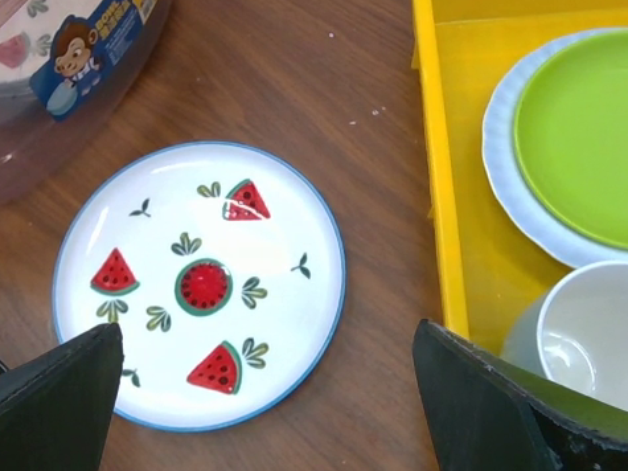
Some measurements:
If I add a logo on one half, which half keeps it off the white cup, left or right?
left
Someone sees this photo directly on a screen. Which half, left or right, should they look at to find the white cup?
right
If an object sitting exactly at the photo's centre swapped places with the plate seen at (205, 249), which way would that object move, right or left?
left
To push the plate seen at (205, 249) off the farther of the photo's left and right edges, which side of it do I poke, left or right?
left
